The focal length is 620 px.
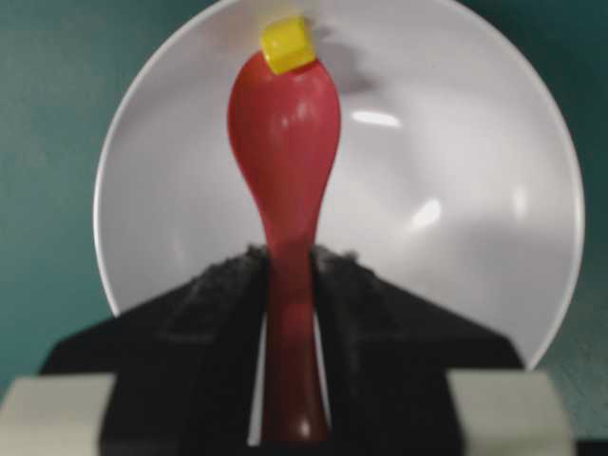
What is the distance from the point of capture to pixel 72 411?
0.234 feet

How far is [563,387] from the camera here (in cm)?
27.2

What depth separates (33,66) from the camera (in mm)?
272

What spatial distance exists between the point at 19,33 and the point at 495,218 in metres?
0.217

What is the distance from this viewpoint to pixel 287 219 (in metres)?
0.169

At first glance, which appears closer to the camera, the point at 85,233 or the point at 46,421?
the point at 46,421

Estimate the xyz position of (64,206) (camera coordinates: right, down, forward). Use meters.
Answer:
(-0.108, -0.014, 0.283)

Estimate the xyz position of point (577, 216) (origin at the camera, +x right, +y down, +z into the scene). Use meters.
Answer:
(0.089, -0.007, 0.198)

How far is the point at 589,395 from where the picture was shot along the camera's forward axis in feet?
0.890

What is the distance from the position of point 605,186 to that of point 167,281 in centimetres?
18.2

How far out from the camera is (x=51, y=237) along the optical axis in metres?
0.287

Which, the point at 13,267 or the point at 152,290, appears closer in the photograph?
the point at 152,290

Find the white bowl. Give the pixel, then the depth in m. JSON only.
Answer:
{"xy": [456, 190], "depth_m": 0.245}

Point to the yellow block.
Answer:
(286, 43)

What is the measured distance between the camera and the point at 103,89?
10.66 inches

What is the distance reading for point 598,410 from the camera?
27.2 cm

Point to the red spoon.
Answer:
(284,124)

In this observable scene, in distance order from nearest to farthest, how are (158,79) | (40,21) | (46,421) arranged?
(46,421), (158,79), (40,21)

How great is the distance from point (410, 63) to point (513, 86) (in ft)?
0.132

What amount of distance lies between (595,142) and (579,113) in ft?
0.045
